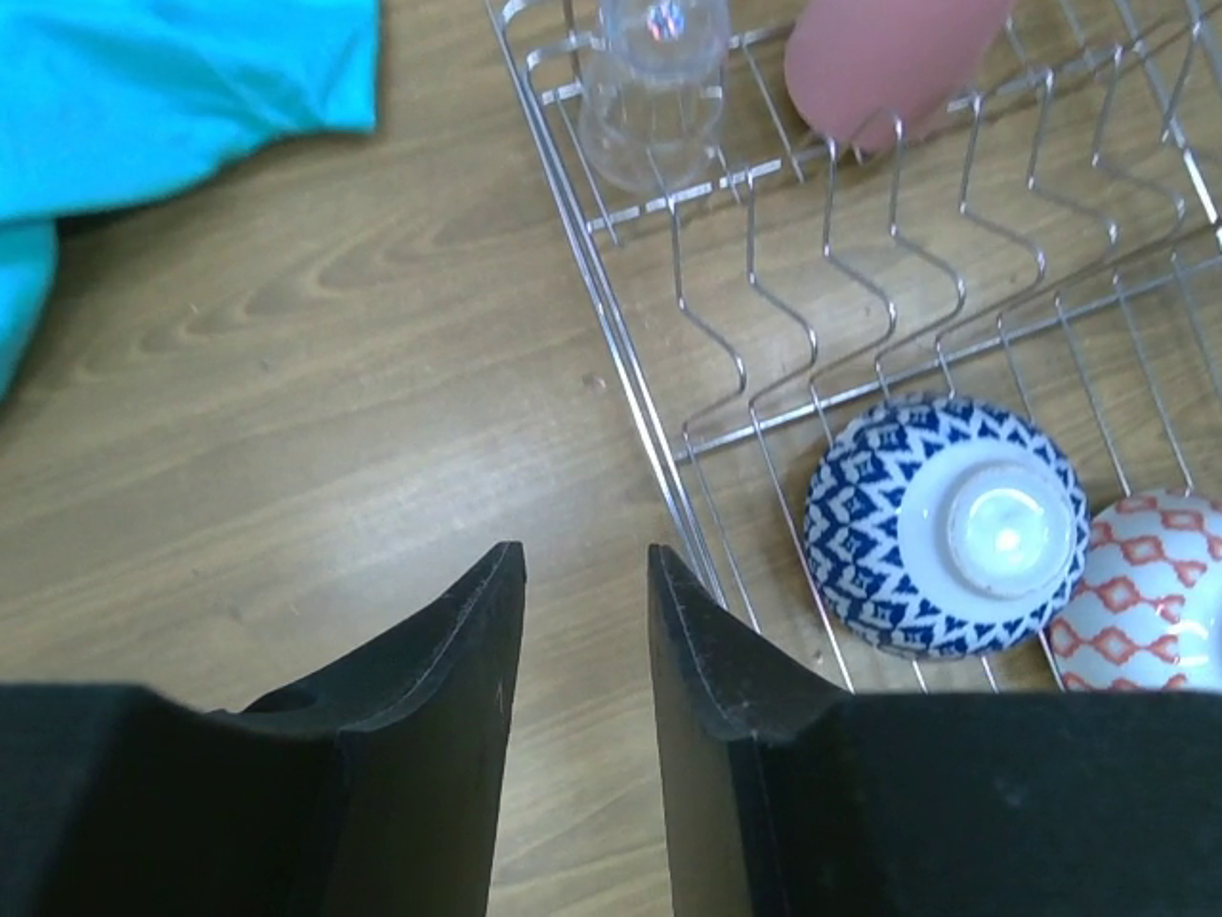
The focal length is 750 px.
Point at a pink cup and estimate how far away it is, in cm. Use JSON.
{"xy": [863, 58], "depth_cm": 28.9}
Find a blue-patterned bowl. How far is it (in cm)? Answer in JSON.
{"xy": [948, 520], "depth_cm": 26.9}
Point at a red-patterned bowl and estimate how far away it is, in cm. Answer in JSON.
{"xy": [1135, 629], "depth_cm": 29.1}
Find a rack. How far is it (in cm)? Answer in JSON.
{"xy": [1024, 258], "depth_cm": 36.5}
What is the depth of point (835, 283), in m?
0.360
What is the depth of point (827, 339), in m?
0.358
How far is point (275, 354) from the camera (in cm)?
34.6
